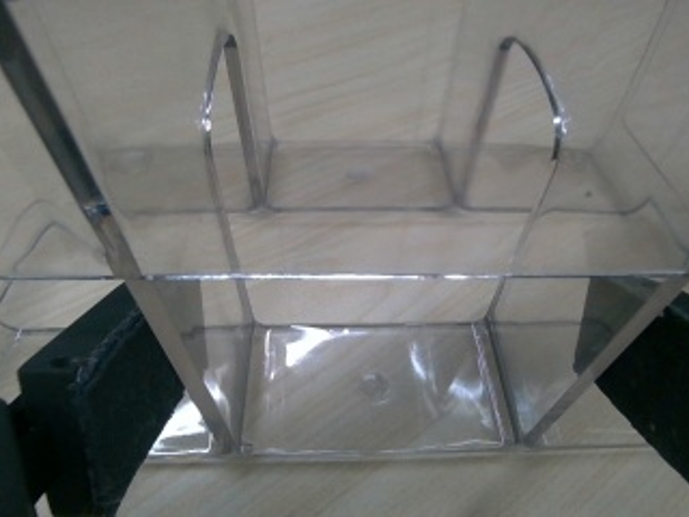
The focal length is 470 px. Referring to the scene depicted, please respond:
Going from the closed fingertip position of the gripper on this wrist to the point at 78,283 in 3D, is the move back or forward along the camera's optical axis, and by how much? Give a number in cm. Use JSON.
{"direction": "forward", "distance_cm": 6.0}

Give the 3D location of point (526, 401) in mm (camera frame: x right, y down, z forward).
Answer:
(48, 37, 121)

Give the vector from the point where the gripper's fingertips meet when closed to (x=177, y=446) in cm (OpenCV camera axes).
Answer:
(-5.5, 4.2, 1.0)

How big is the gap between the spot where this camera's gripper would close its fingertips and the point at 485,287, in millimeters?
70

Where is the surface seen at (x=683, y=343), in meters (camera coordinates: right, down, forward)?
(0.051, 0.013, 0.070)

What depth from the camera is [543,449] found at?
0.420 ft

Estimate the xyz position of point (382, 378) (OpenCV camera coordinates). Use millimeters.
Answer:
(12, 37, 144)

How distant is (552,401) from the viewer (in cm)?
10.7

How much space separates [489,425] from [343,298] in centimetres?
6.5

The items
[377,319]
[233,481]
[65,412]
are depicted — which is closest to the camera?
[65,412]

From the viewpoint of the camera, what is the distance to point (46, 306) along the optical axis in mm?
166

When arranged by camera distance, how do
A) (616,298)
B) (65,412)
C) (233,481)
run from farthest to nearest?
(233,481) > (616,298) > (65,412)

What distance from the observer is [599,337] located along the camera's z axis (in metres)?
0.083

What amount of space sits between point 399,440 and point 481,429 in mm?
23

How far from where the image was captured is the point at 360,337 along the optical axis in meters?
0.156

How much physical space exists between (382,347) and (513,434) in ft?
0.152

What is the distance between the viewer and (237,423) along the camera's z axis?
12.1 cm

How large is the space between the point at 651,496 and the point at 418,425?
0.213 feet

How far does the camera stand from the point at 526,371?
0.121 m

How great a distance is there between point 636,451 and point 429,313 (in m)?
0.072

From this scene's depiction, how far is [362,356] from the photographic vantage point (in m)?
0.150

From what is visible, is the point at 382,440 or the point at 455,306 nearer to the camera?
the point at 382,440

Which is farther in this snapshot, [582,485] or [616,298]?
[582,485]

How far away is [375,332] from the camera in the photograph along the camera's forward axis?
15.8cm

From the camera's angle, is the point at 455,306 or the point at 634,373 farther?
the point at 455,306

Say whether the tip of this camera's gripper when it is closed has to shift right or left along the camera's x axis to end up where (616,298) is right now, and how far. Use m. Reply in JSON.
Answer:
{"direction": "right", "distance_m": 0.036}

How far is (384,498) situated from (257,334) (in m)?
0.065
